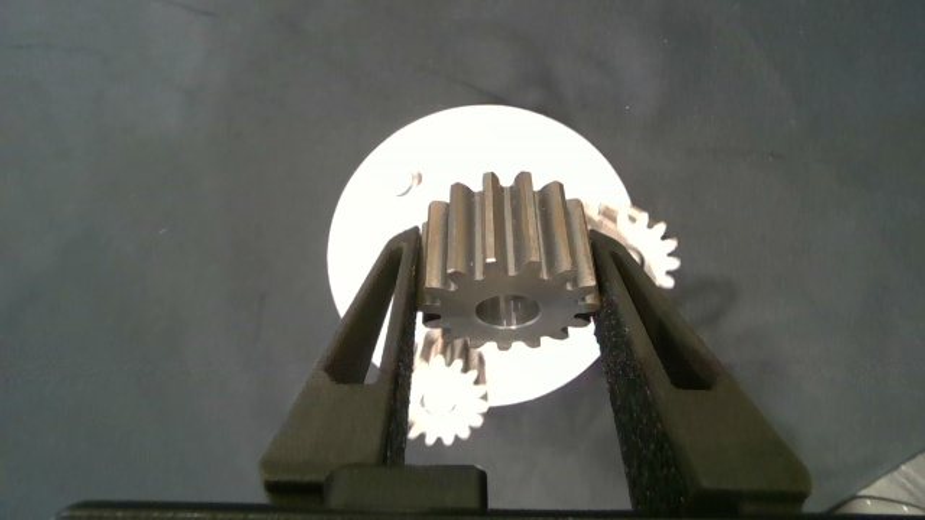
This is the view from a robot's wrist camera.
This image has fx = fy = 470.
**Question:** What's the grasp width for the silvery toothed metal gear seen at [509, 291]? Tell me briefly.
**Answer:** 0.038m, roughly.

